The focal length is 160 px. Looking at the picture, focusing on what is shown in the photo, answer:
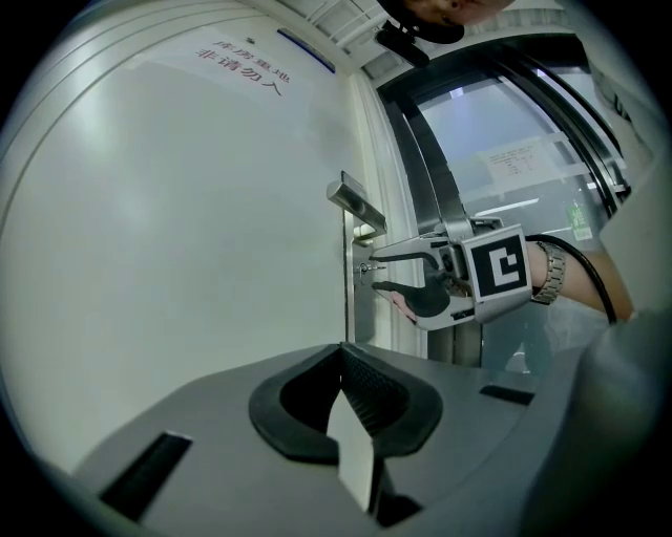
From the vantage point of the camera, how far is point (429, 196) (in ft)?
1.796

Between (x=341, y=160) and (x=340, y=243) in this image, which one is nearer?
(x=340, y=243)

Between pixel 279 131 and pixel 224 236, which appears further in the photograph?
pixel 279 131

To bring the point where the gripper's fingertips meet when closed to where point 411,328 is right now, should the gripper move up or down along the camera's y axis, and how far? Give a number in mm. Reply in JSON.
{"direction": "down", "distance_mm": 76}

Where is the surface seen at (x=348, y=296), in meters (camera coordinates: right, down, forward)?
(0.019, 0.045, 0.241)

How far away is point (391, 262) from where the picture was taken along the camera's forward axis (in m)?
0.304

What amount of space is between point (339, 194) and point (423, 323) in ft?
0.511

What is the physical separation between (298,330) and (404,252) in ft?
0.536

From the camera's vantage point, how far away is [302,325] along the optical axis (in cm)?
17.8

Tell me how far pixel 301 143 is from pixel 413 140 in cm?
74.6

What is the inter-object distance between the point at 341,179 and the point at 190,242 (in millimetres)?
263

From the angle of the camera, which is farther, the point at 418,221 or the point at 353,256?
the point at 418,221

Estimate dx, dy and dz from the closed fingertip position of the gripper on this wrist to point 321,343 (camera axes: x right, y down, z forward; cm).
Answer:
(-2.6, 4.5, 8.2)

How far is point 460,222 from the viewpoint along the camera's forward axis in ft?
0.479

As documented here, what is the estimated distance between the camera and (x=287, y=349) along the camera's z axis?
0.512 ft

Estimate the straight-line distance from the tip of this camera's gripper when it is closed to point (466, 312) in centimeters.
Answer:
11.1

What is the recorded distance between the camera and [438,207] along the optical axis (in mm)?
572

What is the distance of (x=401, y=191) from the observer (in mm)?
379

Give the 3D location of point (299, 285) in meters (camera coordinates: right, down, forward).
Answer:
(-0.043, 0.022, 0.184)

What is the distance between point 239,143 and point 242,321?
0.657 ft

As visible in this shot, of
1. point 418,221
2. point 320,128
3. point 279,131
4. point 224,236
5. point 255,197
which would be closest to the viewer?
point 224,236

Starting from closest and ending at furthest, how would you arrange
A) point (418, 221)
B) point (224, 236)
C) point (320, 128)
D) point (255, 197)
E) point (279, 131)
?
point (224, 236)
point (255, 197)
point (279, 131)
point (320, 128)
point (418, 221)

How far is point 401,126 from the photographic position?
0.637 meters

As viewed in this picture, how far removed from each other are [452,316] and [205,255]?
228mm

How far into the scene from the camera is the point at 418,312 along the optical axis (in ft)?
0.480

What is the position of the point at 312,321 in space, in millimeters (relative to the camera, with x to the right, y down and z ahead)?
(-29, 67, 189)

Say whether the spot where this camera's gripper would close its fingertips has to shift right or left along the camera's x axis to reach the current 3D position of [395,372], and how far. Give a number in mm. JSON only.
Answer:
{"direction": "right", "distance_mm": 22}
